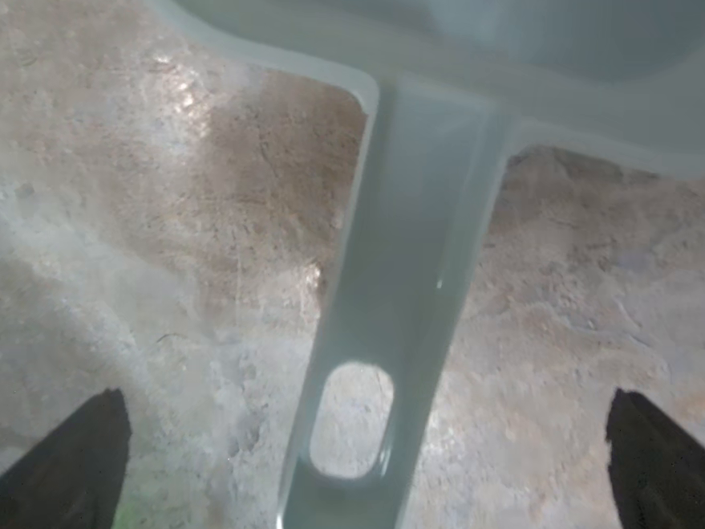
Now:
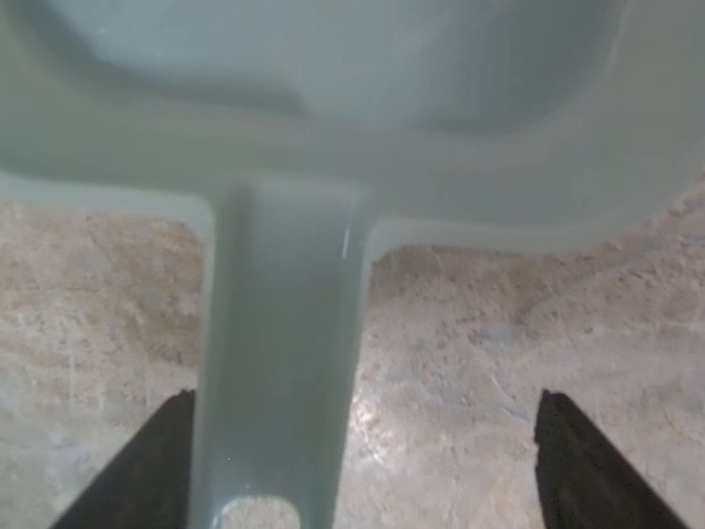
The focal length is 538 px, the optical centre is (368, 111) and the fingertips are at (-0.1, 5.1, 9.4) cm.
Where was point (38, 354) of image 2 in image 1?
[211, 258]
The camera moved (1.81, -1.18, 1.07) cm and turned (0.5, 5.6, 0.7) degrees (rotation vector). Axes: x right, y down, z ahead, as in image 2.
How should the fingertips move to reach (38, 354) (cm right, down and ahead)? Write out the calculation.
Same point in image 1: (211, 258)
Lens distortion: small
Corrected for the turn = (211, 258) rotated by (-0.5, -5.6, -0.7) degrees = (154, 271)
Parallax in x = 154 - 38 = 116 px
Pixels from centre = 154 - 368 = -214 px
Depth = (focal length * move right - pixels from centre * move ahead) / parallax = (538 * 1.81 - (-214) * 1.07) / 116 = (973.78 - (-228.98)) / 116 = 1202.76 / 116 = 10.4 cm
Right of the camera: about -6.4 cm
Down from the camera: about 4.3 cm
From the fingertips = (right, down, depth) - fingertips = (-6.4, 4.3, 10.4) - (-0.1, 5.1, 9.4) = (-6.3, -0.8, 1.0) cm
Between the fingers? no
